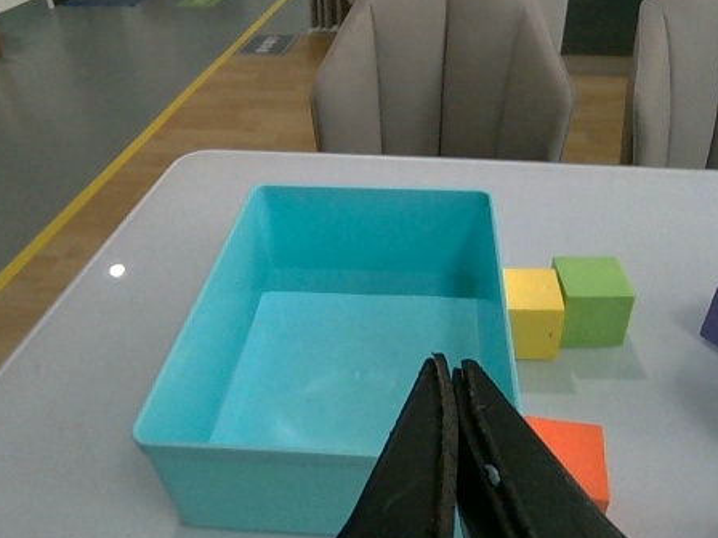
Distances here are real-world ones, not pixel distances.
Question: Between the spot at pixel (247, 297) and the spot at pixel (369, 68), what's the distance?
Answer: Estimated: 0.540 m.

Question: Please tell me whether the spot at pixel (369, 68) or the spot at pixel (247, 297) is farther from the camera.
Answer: The spot at pixel (369, 68) is further.

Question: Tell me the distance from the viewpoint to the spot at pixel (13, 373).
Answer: The depth is 0.599 m.

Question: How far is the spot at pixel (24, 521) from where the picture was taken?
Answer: It's roughly 0.476 m from the lens.

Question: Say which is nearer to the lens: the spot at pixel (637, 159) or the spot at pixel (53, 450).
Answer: Going with the spot at pixel (53, 450).

